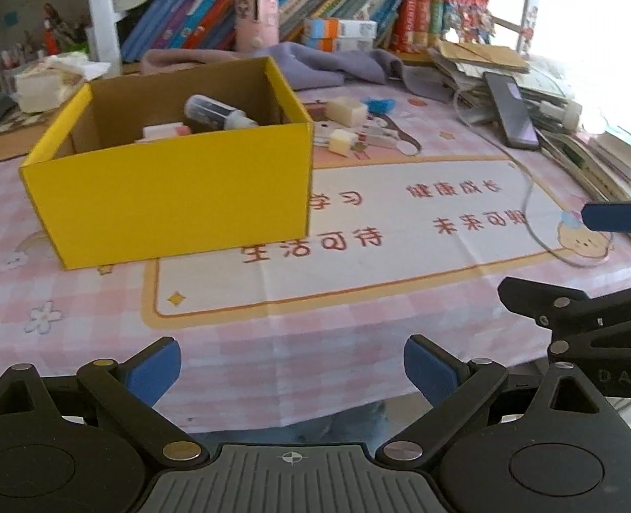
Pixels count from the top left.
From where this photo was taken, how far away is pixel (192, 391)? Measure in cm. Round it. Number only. 30
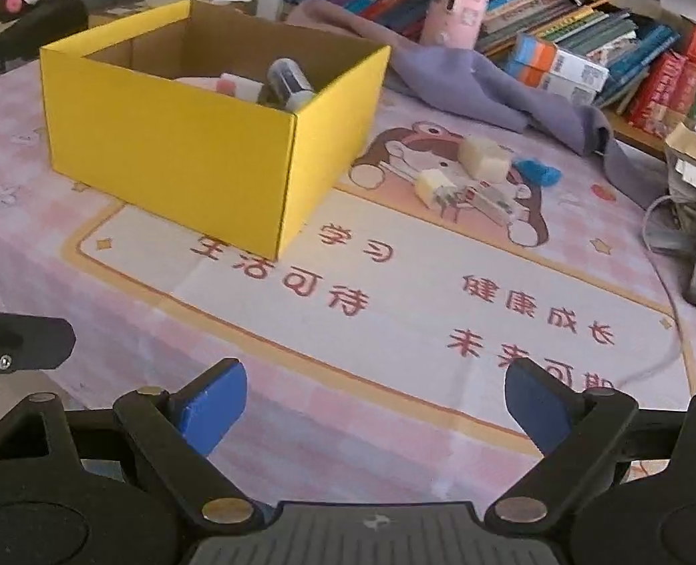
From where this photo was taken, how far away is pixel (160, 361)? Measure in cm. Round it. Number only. 30
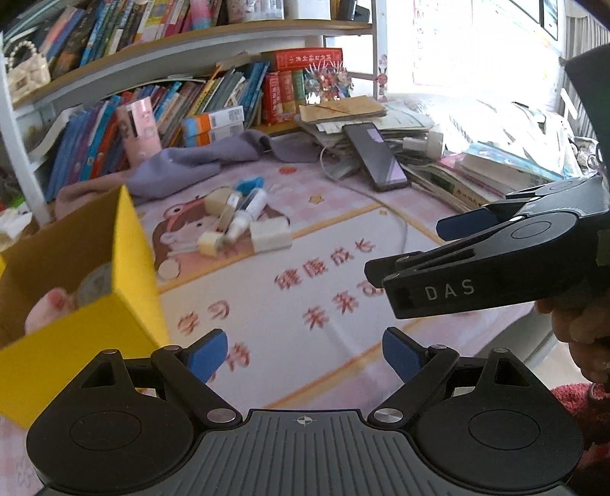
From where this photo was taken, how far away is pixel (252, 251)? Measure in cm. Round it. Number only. 37
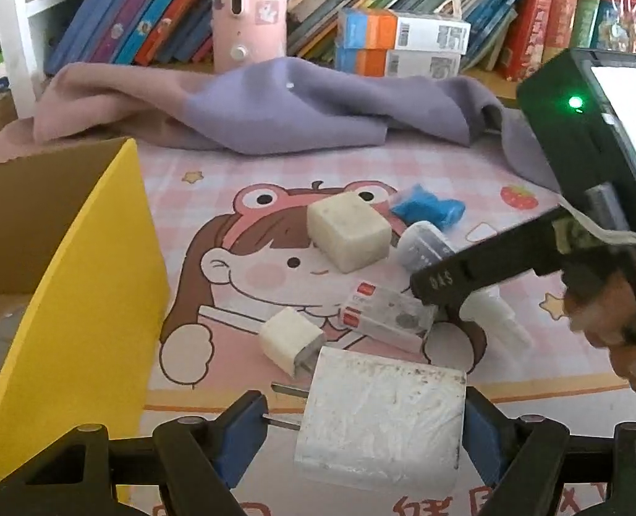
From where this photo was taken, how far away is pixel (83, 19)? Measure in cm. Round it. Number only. 50
